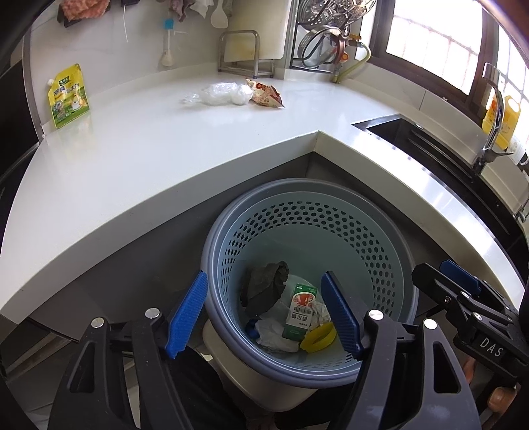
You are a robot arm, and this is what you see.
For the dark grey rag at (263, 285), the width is 7.2 centimeters.
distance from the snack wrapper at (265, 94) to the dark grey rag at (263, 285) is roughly 32.8 centimeters
